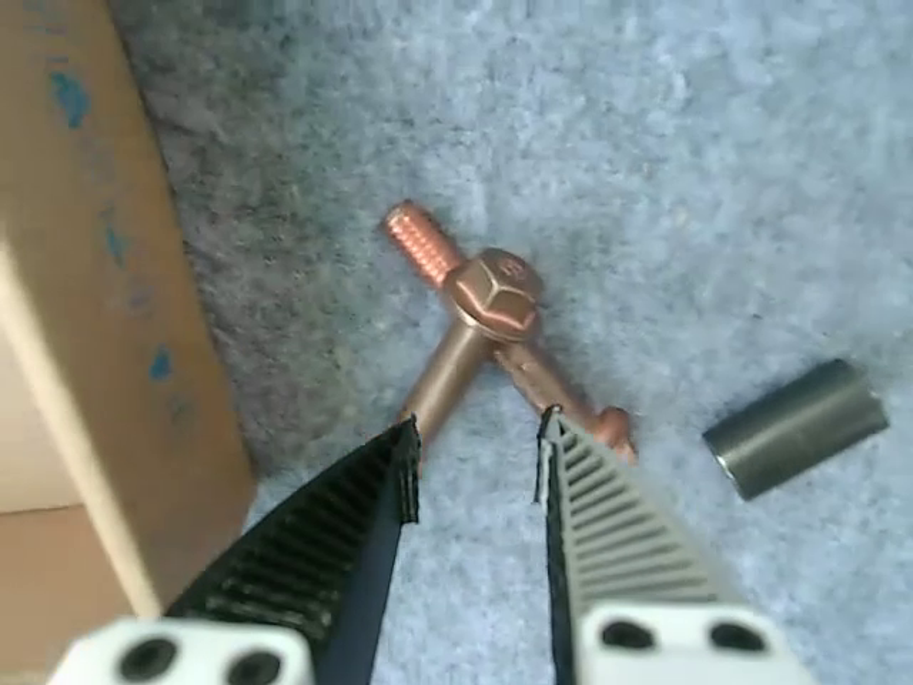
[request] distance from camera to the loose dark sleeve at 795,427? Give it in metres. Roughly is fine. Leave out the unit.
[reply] 0.14
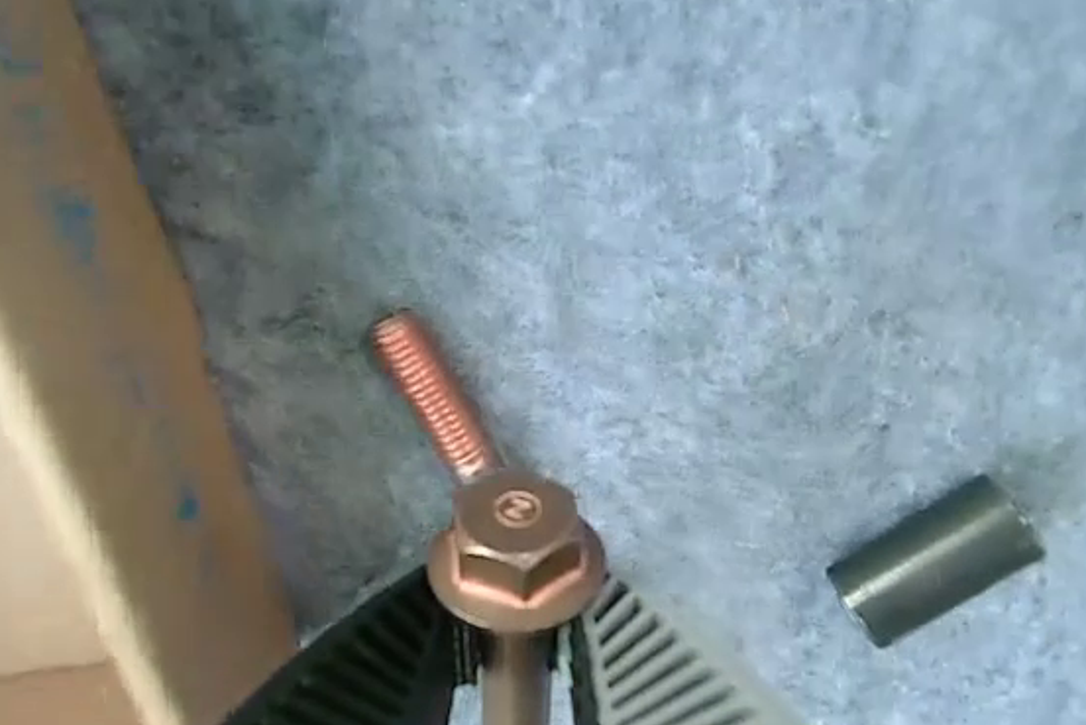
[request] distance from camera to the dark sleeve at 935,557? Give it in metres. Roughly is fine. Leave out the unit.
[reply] 0.16
